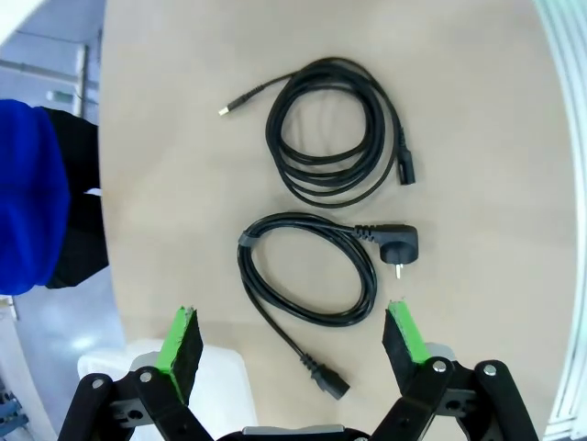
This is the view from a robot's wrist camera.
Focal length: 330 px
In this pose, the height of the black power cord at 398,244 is 31 mm.
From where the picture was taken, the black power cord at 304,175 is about 332 mm away.
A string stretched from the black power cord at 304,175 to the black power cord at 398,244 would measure 115 mm.
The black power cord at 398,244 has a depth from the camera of 288 mm.
